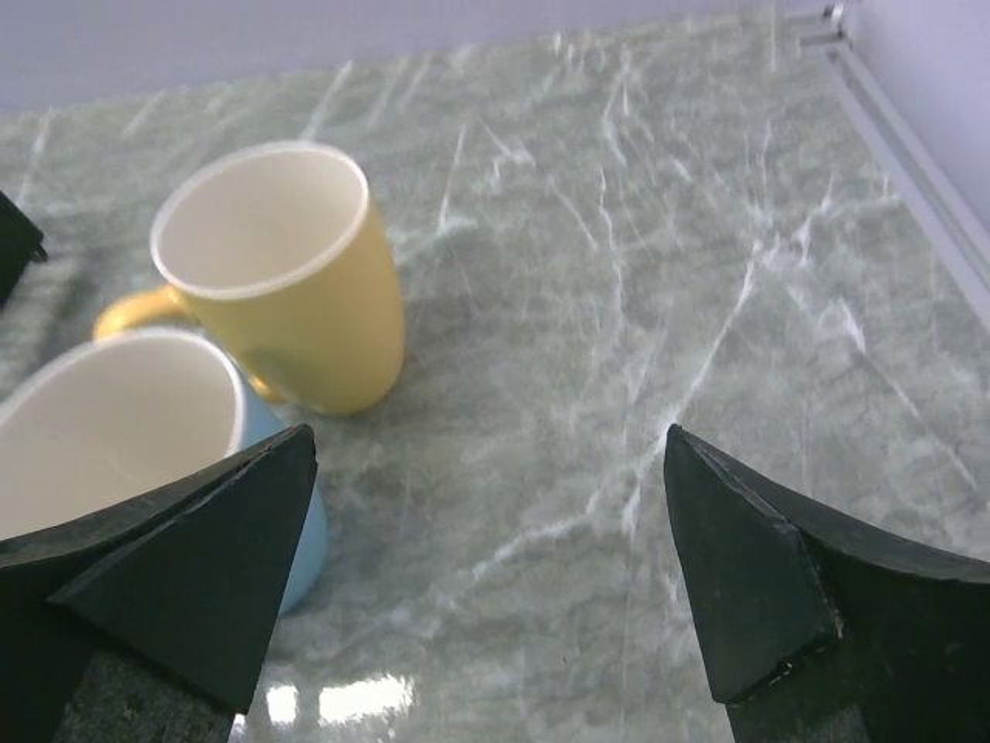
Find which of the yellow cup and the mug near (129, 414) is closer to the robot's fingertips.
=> the mug
